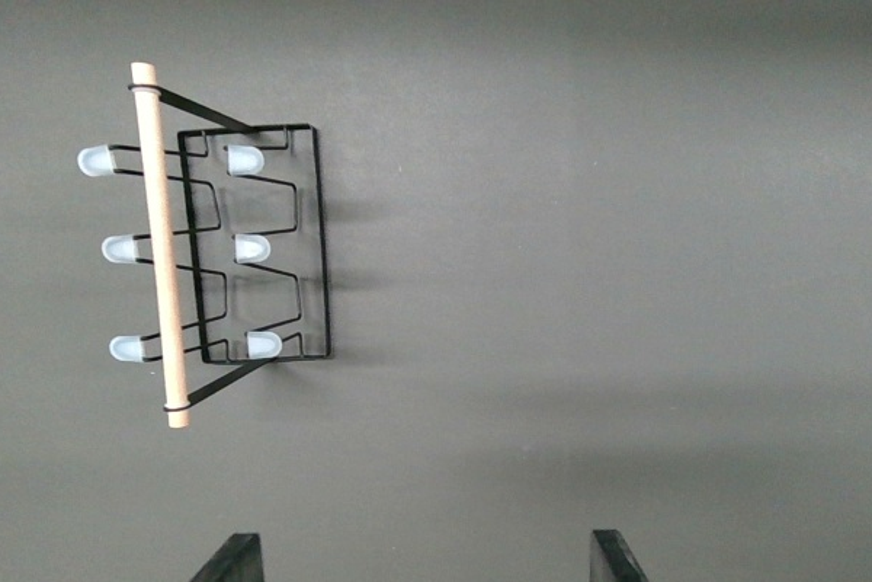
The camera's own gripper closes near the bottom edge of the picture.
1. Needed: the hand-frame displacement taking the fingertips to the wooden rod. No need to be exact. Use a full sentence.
The arm brings its fingertips to the wooden rod by translating the gripper 18 cm left, 12 cm up and 20 cm forward.
